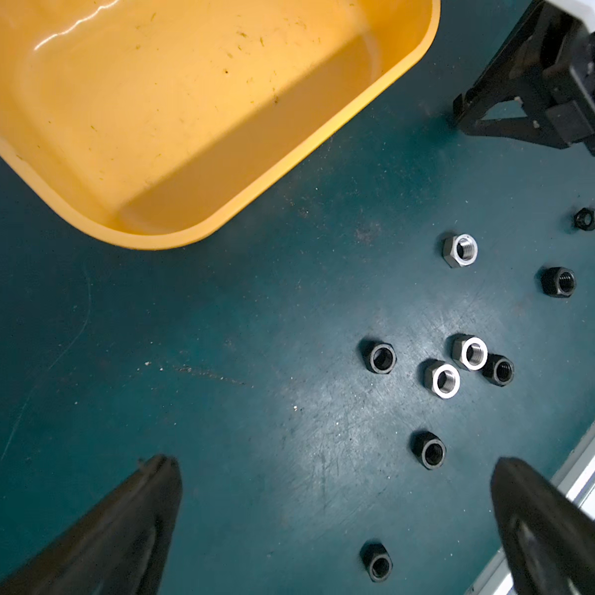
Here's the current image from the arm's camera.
Reading the image from left to right, which do you come to first, the silver nut @ <442, 377> or the black nut @ <558, 279>?
Answer:
The silver nut
If the gripper closed right now aiming at the silver nut @ <442, 377>, on which side of the silver nut @ <442, 377>, from the camera's view, would the gripper close, left or right?
Answer:
Left
Using clock directions with 12 straight ahead, is the black nut @ <558, 279> nearer 3 o'clock or 9 o'clock for someone behind the camera facing the same way?
Answer:
3 o'clock
Using the usual image convention with the origin at the top-left corner, which has a greater row index: the black nut @ <558, 279> or the silver nut @ <442, 377>?
Answer:
The silver nut
